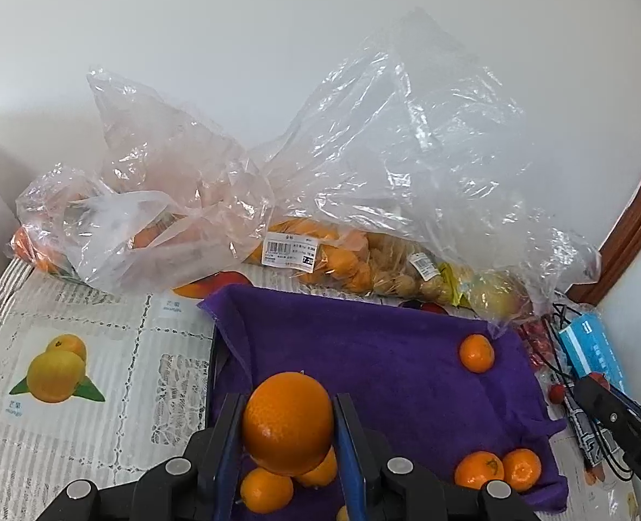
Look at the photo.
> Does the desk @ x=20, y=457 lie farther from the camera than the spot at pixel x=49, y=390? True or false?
false
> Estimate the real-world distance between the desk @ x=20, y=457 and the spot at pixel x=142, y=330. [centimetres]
15.0 cm
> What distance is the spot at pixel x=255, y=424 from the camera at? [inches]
3.6 in
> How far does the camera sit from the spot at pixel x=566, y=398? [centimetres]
33.8 cm
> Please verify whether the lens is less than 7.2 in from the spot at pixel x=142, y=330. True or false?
false
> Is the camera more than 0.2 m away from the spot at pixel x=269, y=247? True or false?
true
